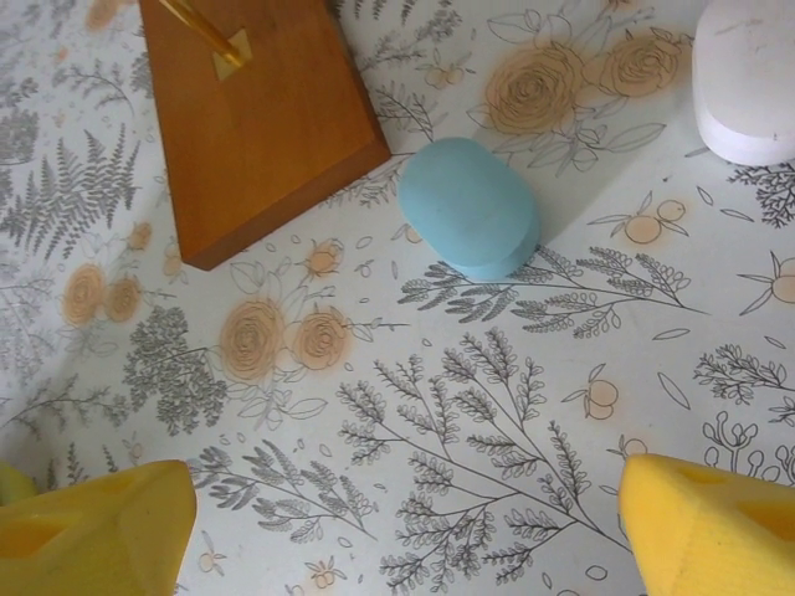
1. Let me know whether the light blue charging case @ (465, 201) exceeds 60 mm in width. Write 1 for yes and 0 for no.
0
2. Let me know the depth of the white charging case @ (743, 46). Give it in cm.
about 14.8 cm
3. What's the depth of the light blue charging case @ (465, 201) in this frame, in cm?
about 17.6 cm
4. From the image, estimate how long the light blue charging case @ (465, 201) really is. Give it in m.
about 0.059 m
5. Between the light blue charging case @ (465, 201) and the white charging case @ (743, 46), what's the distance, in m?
about 0.097 m
